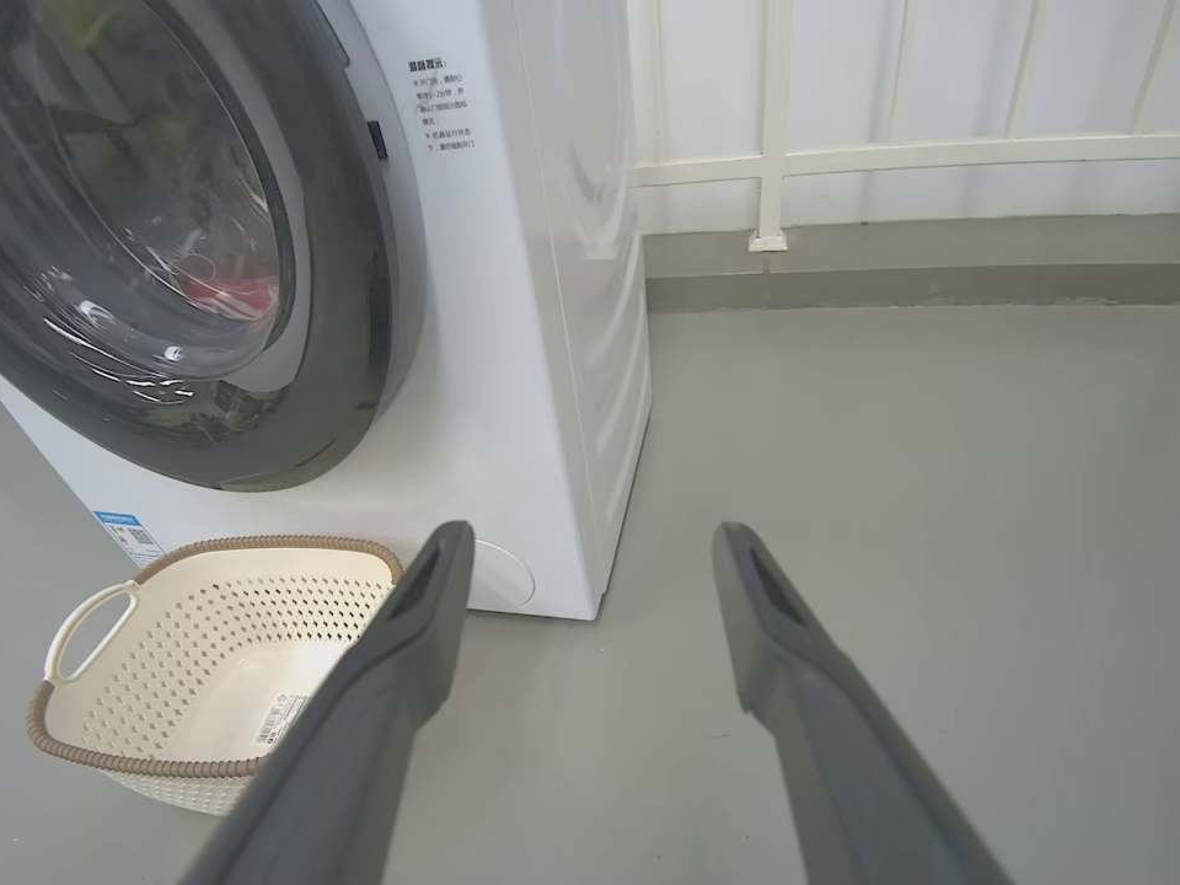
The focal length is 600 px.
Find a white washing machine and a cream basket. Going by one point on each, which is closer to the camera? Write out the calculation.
White washing machine: pixel (199, 151), depth ≈ 44.2 cm
Cream basket: pixel (172, 711), depth ≈ 56.2 cm
Compare the depths: 44.2 < 56.2
Closer to the camera: white washing machine
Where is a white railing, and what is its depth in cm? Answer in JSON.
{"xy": [773, 164], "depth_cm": 101.3}
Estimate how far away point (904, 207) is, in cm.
112.7
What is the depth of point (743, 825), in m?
0.426
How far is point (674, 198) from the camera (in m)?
1.139
